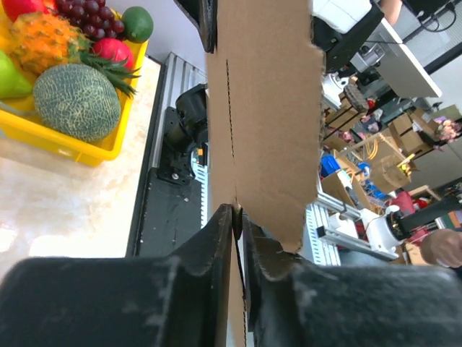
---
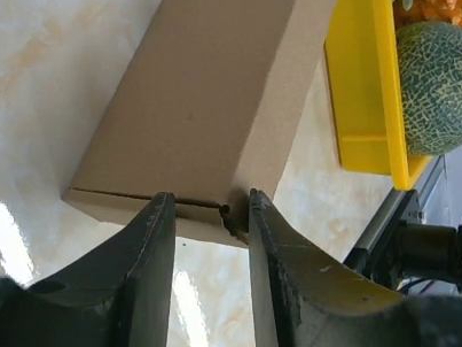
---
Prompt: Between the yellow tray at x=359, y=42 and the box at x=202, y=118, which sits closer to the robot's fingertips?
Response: The box

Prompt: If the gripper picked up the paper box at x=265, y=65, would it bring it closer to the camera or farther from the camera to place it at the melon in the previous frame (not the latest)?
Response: Farther

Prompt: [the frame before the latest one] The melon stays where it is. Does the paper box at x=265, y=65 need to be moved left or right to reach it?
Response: Left

